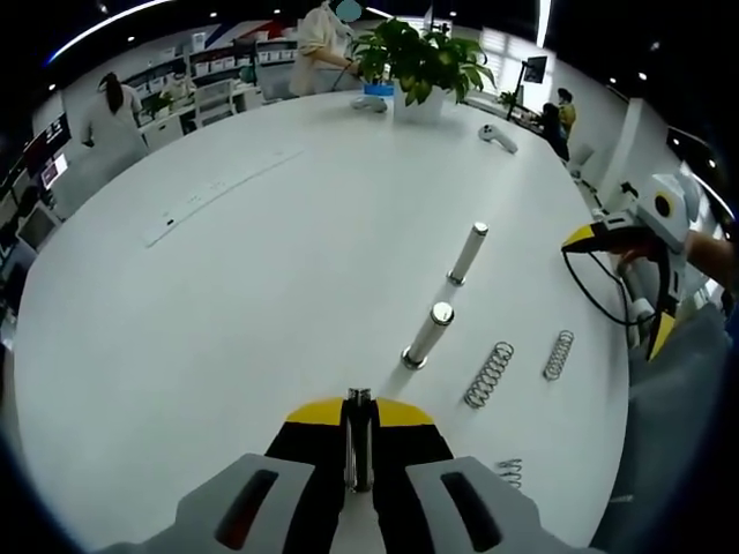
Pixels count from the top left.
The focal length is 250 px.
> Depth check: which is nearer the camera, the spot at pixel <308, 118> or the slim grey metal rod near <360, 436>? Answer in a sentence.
Weighing the spot at pixel <308, 118> against the slim grey metal rod near <360, 436> for camera distance, the nearer is the slim grey metal rod near <360, 436>.
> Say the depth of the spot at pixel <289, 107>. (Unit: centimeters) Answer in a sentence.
Relative to the camera, the spot at pixel <289, 107> sits at a depth of 68.8 centimeters.
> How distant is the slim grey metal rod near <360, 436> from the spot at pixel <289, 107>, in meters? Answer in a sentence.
Between the spot at pixel <289, 107> and the slim grey metal rod near <360, 436>, the distance is 0.976 meters.
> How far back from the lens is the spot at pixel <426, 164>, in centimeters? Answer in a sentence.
The spot at pixel <426, 164> is at a depth of 36.0 centimeters.
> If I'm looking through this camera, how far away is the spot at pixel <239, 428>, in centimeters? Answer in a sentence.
The range from the camera to the spot at pixel <239, 428> is 11.7 centimeters.
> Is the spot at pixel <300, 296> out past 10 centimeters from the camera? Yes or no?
yes
